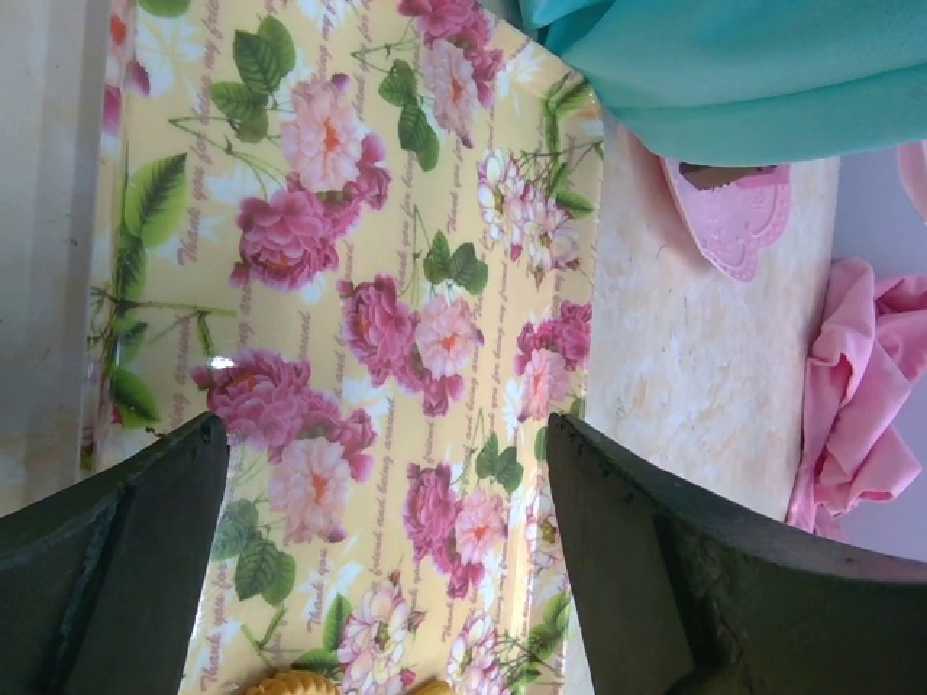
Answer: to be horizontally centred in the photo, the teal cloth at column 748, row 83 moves left.
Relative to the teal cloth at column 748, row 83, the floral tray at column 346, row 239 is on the left in the image.
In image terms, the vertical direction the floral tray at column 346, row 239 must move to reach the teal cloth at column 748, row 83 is up.
